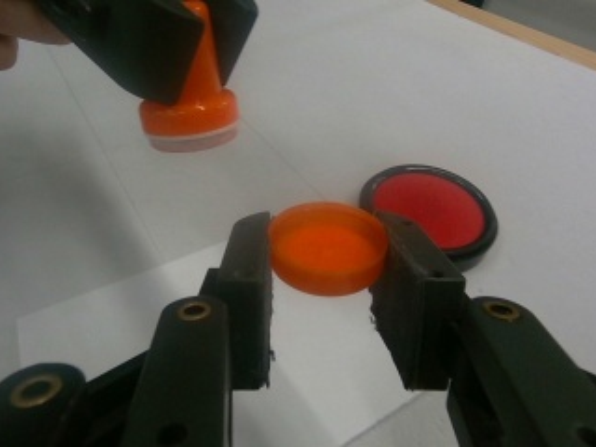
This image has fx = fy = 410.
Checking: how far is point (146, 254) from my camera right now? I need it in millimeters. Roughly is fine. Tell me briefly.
Its depth is about 192 millimetres.
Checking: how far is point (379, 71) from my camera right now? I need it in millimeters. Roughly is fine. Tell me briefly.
Its depth is about 335 millimetres.
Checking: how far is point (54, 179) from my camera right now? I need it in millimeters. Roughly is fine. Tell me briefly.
Its depth is about 228 millimetres.
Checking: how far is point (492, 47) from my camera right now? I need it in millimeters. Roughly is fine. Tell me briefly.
Its depth is about 375 millimetres.
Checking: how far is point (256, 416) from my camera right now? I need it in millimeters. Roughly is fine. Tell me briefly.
Its depth is about 144 millimetres.
